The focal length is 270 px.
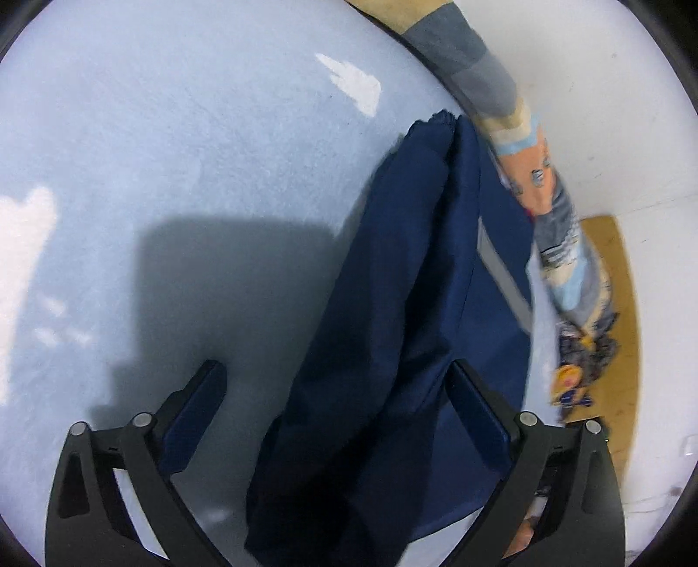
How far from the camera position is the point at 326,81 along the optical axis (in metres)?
0.177

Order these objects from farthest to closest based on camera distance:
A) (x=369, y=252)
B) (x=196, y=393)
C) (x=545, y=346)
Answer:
1. (x=545, y=346)
2. (x=369, y=252)
3. (x=196, y=393)

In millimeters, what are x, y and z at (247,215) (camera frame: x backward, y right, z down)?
(-122, -44, -33)

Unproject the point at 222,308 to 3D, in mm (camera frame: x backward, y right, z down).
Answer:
(-108, -50, 10)

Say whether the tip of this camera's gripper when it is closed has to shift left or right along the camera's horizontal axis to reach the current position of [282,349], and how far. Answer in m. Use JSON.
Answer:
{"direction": "left", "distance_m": 0.026}

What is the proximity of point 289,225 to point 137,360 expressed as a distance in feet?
0.320

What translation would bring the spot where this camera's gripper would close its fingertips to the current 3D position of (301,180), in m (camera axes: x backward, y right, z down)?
(-0.014, -0.021, -0.094)

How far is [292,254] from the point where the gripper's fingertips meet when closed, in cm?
5.5

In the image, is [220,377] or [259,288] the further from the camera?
[259,288]

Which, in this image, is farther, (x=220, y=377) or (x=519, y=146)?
(x=519, y=146)

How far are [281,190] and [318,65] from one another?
14.4cm

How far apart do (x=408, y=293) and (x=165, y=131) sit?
0.464ft

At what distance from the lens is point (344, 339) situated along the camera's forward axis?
0.102 m

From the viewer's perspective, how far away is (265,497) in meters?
0.079

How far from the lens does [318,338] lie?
10.6 cm

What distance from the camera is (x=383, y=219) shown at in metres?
0.119

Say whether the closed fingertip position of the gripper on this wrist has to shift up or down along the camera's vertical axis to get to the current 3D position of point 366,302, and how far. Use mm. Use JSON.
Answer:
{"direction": "up", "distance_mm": 28}

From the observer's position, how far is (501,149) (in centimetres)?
40.5

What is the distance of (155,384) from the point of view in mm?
84

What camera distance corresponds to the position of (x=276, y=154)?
13.7cm

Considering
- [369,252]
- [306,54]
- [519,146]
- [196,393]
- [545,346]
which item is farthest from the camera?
[545,346]

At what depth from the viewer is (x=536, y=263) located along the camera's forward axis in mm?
532

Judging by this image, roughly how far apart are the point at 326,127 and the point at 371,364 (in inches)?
6.17

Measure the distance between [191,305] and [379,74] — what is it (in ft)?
0.978

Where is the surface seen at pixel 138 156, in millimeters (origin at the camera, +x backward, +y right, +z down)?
(-89, -94, -60)

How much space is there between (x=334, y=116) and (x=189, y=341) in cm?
17.6

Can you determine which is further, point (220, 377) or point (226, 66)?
point (226, 66)
